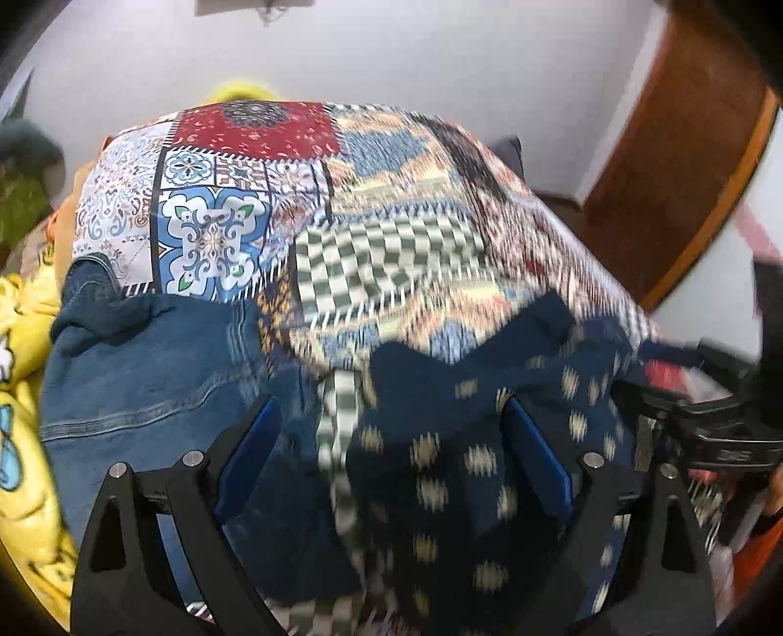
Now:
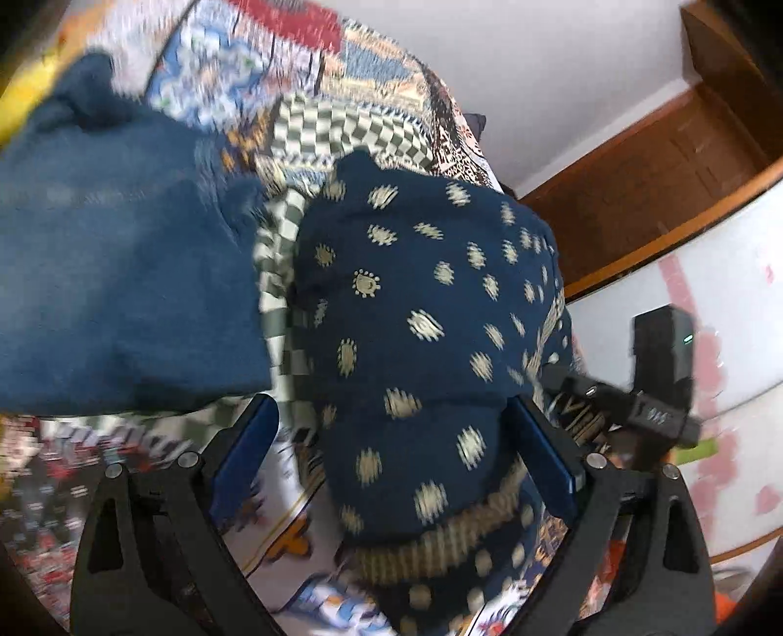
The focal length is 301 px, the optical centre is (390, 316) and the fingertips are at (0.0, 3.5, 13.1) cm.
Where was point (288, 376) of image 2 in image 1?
[376, 575]
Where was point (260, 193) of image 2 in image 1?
[304, 383]
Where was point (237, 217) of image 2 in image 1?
[289, 426]
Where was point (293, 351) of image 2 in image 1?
[376, 551]
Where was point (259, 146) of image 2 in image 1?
[288, 317]
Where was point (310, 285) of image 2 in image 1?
[373, 495]
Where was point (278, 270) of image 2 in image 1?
[344, 474]
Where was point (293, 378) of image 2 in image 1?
[381, 576]
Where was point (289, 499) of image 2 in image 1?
out of view
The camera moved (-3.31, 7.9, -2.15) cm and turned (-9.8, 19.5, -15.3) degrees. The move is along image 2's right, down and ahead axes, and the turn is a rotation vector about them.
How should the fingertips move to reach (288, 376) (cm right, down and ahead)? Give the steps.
Match in image 1: (376, 575)
Lens distortion: too large to triangulate
Estimated depth ≈ 14.0 cm
Right of the camera ≈ -5.0 cm
Down from the camera ≈ 3.0 cm
From the fingertips = (right, down, depth) − fingertips = (-5.0, 3.0, 14.0) − (0.0, 3.5, 13.1) = (-5.0, -0.5, 0.9) cm
Between the fingers? maybe
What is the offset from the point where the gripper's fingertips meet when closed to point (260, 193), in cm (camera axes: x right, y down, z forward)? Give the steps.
Match in image 1: (304, 383)
Lens distortion: too large to triangulate
Estimated depth ≈ 17.4 cm
Right of the camera ≈ -8.7 cm
Down from the camera ≈ -8.2 cm
From the fingertips = (right, down, depth) − fingertips = (-8.7, -8.2, 17.4) − (0.0, 3.5, 13.1) = (-8.7, -11.7, 4.3) cm
Between the fingers? no
